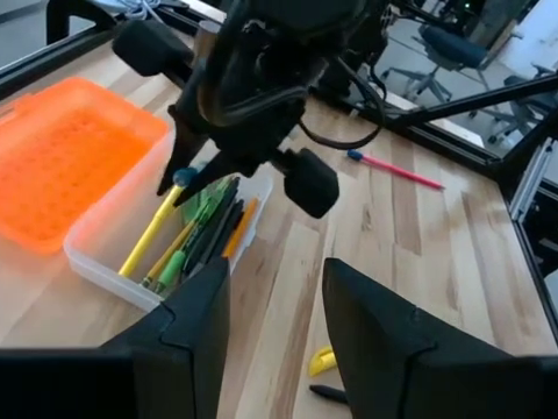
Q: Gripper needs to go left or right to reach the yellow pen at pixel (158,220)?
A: left
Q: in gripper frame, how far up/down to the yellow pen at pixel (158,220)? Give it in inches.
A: 3.0 down
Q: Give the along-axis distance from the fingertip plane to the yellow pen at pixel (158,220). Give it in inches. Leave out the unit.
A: 9.5
